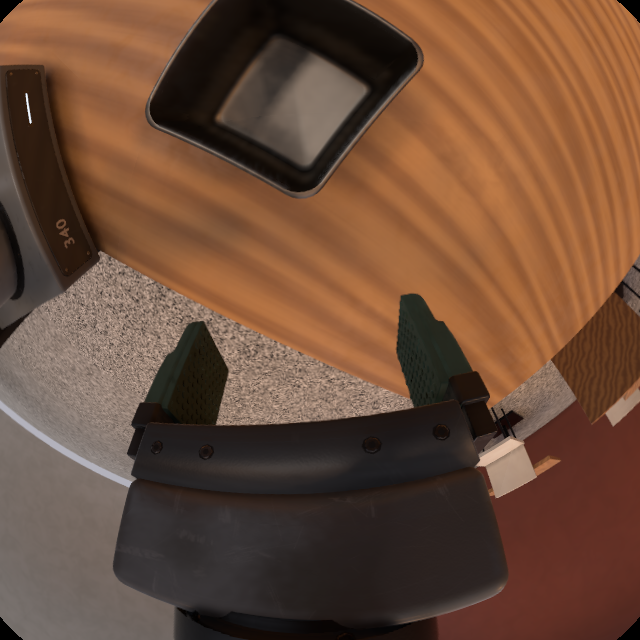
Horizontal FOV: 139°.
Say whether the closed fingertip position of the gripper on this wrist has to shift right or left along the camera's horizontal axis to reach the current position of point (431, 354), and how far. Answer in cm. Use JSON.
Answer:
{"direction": "right", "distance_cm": 4.7}

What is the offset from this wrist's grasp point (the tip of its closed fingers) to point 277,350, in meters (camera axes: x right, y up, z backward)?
(-0.220, -0.155, -1.263)

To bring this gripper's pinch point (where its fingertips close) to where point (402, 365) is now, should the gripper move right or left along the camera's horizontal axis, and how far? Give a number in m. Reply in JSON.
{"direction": "right", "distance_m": 0.049}

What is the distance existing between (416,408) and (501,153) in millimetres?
308

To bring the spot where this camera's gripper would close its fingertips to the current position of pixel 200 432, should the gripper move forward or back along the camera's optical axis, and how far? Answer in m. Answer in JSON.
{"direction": "back", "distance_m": 0.066}

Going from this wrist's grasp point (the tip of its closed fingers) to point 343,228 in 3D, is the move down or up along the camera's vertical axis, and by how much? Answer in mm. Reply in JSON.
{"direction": "up", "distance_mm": 105}

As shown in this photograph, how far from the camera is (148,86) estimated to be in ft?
0.487

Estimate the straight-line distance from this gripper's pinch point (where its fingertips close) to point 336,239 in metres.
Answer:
0.173

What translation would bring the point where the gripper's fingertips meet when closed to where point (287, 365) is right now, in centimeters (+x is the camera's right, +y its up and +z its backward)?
(-17.6, -24.9, -133.8)

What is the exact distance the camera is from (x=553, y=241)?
265mm

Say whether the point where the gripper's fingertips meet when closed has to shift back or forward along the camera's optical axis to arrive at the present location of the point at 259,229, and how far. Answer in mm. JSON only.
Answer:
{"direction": "forward", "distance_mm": 131}

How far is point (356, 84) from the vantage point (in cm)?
16.9

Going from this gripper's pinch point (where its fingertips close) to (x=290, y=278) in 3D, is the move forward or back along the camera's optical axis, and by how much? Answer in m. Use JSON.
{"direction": "forward", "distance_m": 0.169}

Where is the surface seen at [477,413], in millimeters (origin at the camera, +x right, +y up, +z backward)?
(46, -28, -65)

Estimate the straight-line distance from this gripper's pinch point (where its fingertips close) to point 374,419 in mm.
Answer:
73

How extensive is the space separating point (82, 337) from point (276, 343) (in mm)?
1423

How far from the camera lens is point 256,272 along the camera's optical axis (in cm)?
29.3

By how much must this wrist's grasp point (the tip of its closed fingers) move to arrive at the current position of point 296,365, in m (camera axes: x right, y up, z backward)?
(-0.125, -0.249, -1.340)

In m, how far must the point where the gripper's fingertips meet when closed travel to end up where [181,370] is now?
0.061

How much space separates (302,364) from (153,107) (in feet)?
4.668
